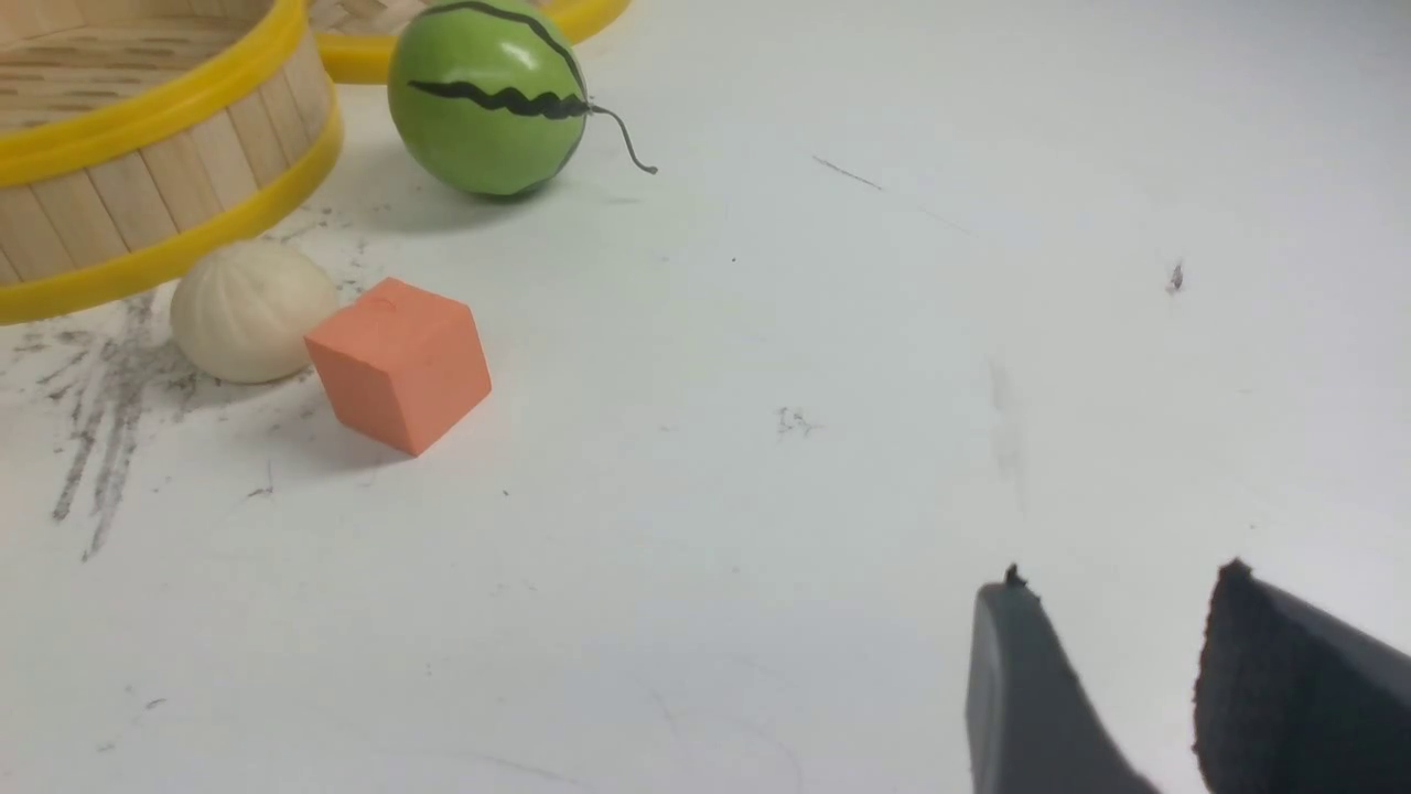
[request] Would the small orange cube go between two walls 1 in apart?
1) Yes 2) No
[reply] 2
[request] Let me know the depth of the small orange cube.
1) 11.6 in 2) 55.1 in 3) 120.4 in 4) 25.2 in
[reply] 1
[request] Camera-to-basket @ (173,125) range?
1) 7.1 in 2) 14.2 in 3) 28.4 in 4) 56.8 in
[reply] 2
